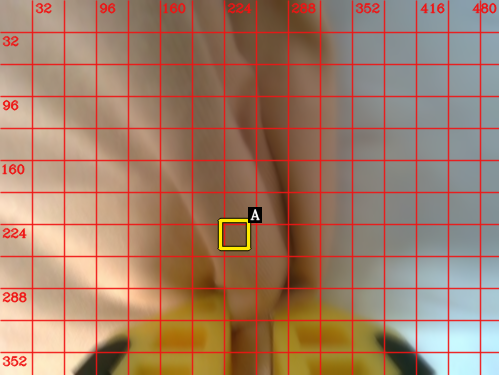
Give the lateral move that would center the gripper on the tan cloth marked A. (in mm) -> Left 4 mm
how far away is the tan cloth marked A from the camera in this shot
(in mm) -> ~69 mm
